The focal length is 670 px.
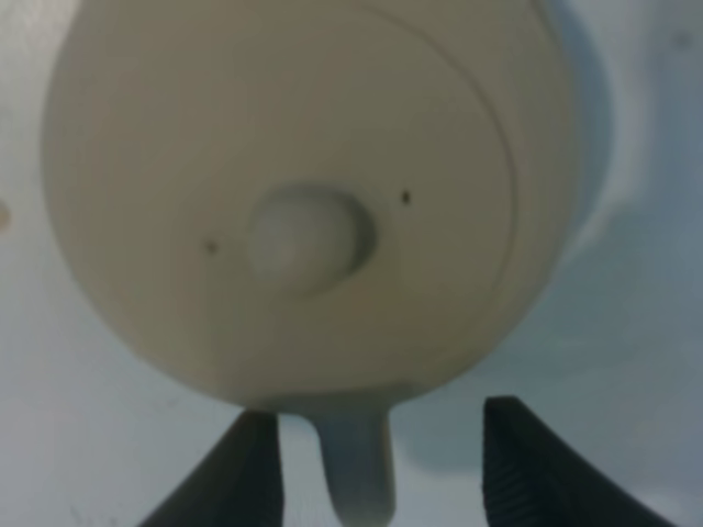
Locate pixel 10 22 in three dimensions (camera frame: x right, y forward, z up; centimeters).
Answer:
(-7.6, 14.9, 5.4)

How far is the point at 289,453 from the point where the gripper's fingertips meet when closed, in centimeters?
7.6

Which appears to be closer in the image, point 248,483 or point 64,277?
point 248,483

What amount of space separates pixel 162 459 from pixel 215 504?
0.350ft

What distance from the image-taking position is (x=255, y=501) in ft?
0.364

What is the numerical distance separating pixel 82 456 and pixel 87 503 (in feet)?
0.052

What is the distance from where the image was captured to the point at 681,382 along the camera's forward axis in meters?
0.185

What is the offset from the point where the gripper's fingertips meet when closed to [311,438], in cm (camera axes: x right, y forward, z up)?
(-1.4, 6.8, -1.9)

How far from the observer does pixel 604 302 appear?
0.176 meters

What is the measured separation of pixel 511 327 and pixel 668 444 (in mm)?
61

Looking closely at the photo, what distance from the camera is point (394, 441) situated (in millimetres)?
187

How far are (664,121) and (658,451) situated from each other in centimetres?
9.4

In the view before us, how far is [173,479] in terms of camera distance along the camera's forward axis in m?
0.191

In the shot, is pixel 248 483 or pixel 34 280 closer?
pixel 248 483

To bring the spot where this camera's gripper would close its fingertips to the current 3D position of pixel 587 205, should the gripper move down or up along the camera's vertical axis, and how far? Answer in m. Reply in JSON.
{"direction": "up", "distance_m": 0.044}

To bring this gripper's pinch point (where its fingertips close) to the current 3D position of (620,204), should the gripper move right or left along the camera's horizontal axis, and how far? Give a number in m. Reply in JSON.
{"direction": "right", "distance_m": 0.064}

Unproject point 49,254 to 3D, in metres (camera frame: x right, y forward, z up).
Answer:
(-0.075, 0.167, 0.003)

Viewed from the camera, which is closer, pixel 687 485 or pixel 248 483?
pixel 248 483

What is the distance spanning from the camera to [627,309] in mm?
177

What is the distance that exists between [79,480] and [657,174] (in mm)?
174

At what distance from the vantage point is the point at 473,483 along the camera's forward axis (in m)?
0.193

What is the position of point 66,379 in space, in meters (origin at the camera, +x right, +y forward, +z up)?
(-0.076, 0.179, -0.031)

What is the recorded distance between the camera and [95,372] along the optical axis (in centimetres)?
17.9

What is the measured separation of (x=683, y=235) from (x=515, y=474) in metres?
0.092

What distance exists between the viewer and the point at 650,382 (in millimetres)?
185
